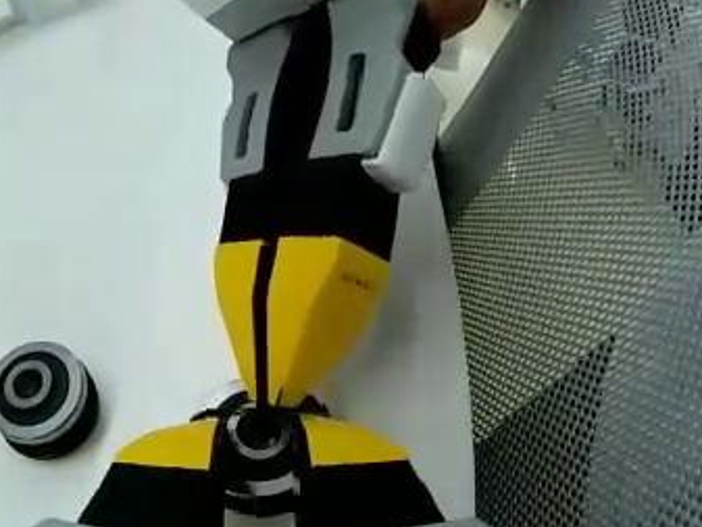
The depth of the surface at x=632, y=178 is 15.8 centimetres.
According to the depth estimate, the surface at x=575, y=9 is 18.8 centimetres from the camera.
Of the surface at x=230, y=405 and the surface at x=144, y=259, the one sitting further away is the surface at x=144, y=259.
